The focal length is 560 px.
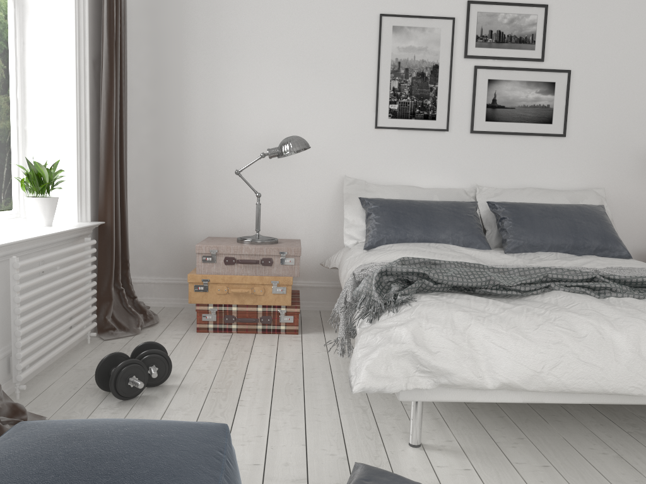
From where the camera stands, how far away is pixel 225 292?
3.46 metres

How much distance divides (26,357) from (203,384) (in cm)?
83

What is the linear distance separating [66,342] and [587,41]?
158 inches

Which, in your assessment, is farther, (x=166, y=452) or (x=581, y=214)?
(x=581, y=214)

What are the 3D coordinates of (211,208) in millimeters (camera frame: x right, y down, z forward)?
(-818, -248, 4111)

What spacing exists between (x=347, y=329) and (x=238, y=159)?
1913mm

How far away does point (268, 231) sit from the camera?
13.6 ft

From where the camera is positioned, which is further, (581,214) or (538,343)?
(581,214)

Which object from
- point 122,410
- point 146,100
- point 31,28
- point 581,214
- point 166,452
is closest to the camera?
point 166,452

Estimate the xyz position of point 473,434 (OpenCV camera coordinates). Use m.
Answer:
(0.59, 0.75, 2.19)

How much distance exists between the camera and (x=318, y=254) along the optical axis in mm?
4187

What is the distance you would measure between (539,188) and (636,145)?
0.91 meters

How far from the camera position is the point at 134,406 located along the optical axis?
92.4 inches

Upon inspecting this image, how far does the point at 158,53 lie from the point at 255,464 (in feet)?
10.2

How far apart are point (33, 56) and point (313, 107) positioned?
181cm

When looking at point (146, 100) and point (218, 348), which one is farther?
point (146, 100)

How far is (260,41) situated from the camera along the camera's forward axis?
4001mm

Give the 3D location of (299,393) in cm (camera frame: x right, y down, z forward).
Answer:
(-11, 69, 255)

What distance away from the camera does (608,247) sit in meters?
3.57

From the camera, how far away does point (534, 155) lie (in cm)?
419

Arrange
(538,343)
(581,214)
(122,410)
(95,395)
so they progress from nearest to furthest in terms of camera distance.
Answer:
(538,343), (122,410), (95,395), (581,214)

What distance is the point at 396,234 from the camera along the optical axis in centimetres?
350

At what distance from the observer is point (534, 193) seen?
3.94 m
